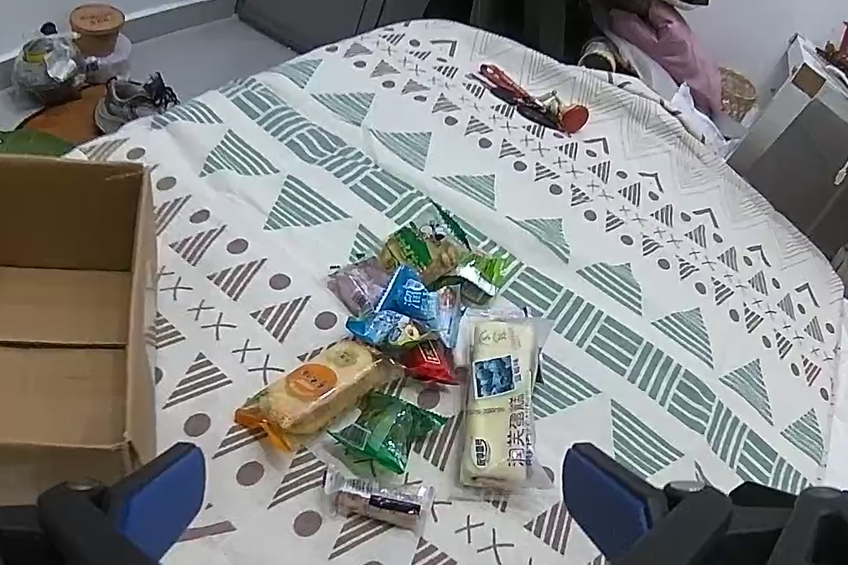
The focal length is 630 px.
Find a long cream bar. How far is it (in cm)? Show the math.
Position in the image: (500, 397)
Edge pixels: (464, 400), (531, 404)
Size in pixels = sqrt((531 - 464)^2 + (404 - 400)^2) = 67 px
Physical size ≈ 4.2 cm
Depth = focal length * physical size / size in pixels = 630 * 4.2 / 67 = 39.5 cm
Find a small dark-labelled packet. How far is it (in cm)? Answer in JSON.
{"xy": [380, 501], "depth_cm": 33.0}
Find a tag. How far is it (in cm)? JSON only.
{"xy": [530, 95], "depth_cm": 74.7}
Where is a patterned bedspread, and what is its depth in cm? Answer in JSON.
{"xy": [643, 263], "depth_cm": 58.2}
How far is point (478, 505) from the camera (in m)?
0.357
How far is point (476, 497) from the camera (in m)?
0.361
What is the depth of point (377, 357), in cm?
39.2
